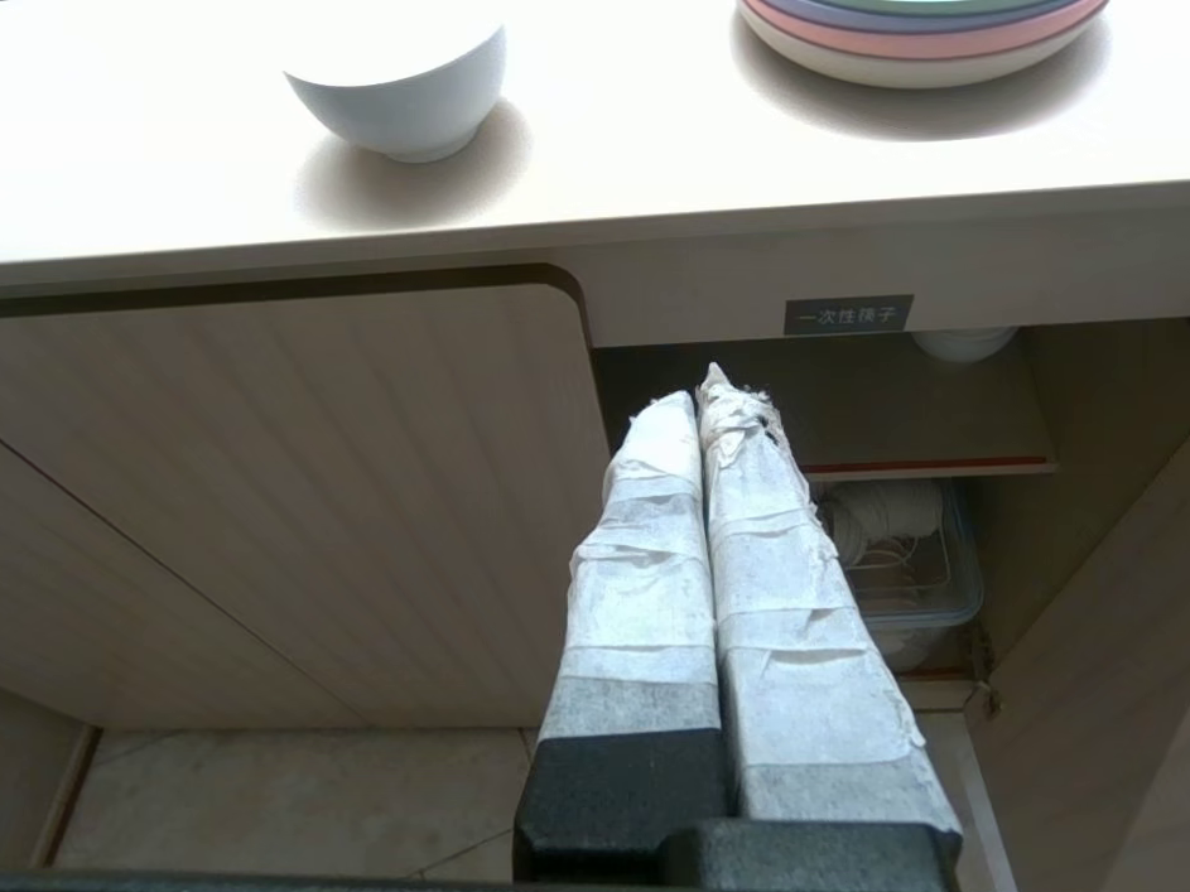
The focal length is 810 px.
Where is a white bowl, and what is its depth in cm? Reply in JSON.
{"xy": [395, 64], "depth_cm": 35.3}
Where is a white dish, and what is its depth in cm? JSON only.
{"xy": [872, 71], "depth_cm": 37.8}
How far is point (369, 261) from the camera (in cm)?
40.4
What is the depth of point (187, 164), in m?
0.418
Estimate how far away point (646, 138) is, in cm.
39.8
